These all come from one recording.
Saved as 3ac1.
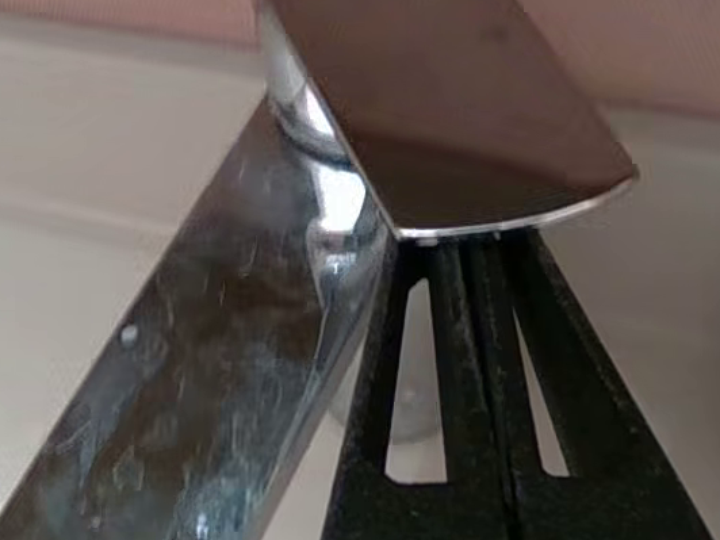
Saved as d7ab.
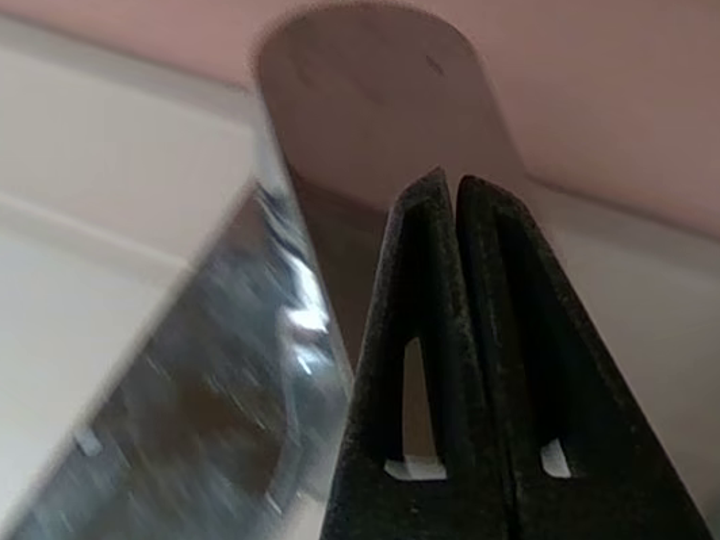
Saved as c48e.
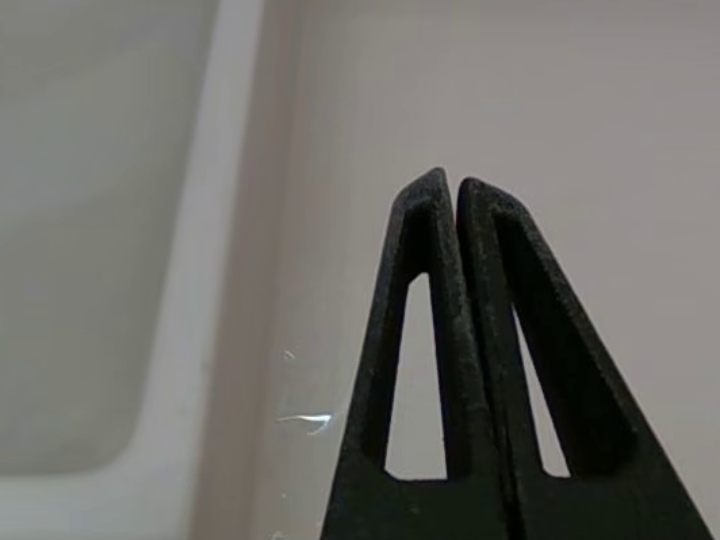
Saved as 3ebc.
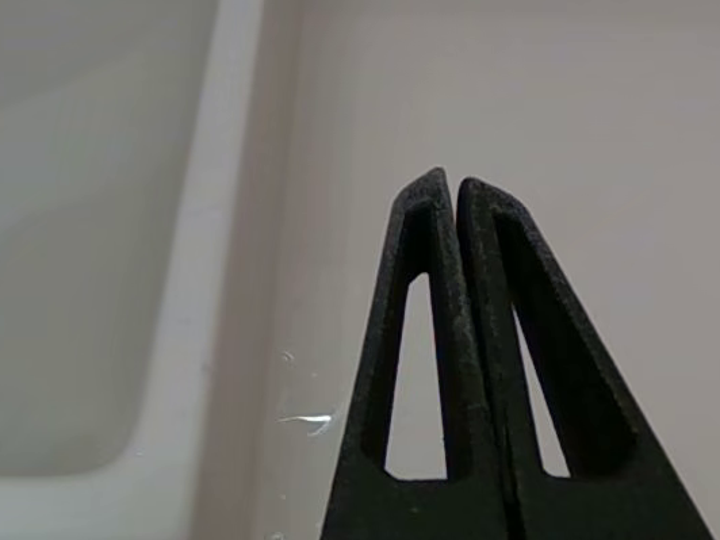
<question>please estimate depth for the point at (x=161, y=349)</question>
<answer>Roughly 222 millimetres.</answer>
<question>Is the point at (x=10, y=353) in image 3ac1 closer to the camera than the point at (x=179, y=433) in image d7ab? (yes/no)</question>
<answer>No.</answer>
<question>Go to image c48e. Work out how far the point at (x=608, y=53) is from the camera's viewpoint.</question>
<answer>Roughly 336 millimetres.</answer>
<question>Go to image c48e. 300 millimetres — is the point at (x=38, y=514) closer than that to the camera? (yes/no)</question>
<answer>Yes.</answer>
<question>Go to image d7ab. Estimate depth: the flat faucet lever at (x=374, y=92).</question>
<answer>Roughly 150 millimetres.</answer>
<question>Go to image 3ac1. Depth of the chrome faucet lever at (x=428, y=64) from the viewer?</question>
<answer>Roughly 129 millimetres.</answer>
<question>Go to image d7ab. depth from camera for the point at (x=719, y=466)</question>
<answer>Roughly 262 millimetres.</answer>
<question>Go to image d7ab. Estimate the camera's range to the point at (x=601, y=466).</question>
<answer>Roughly 85 millimetres.</answer>
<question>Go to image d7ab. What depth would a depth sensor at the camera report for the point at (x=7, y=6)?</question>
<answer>Roughly 275 millimetres.</answer>
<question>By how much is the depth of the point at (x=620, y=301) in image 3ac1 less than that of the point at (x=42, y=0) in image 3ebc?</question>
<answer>141 millimetres.</answer>
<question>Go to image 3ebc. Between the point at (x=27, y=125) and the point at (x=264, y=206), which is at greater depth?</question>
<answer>The point at (x=27, y=125).</answer>
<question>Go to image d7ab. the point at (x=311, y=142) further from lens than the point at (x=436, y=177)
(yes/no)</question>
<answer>Yes.</answer>
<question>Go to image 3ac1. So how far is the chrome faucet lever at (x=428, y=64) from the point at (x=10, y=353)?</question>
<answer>Roughly 207 millimetres.</answer>
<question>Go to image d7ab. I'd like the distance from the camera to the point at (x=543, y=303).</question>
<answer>Roughly 103 millimetres.</answer>
